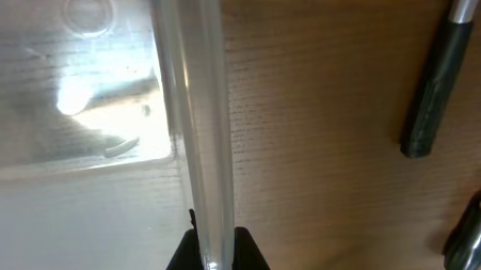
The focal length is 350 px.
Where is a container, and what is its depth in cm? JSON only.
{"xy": [53, 135], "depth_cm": 17.2}
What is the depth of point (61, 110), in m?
0.165
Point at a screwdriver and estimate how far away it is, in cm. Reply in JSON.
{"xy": [447, 51], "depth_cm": 16.3}
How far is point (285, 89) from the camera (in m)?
0.175
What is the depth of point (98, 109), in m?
0.167
